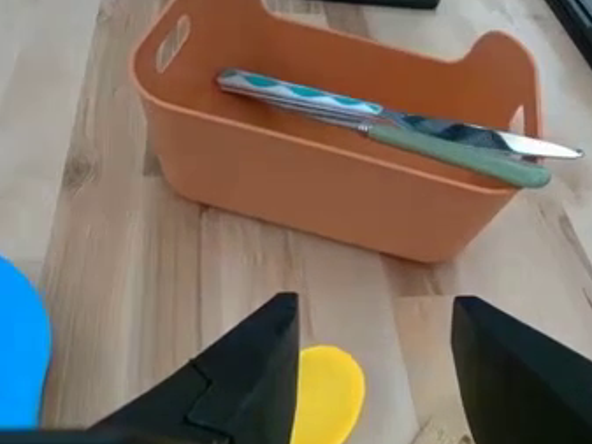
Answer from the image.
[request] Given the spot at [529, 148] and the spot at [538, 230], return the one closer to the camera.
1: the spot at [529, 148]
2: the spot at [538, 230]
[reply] 1
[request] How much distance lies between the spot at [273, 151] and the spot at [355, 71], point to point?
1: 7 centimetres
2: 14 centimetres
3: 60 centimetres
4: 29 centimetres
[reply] 2
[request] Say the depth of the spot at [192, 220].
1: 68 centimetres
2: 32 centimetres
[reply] 2
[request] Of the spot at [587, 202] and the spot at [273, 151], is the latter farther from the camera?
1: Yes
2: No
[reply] 2
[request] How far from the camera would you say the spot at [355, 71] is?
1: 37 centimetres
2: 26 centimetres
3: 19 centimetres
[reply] 1
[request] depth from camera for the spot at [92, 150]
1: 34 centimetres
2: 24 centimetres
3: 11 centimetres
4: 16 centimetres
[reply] 1
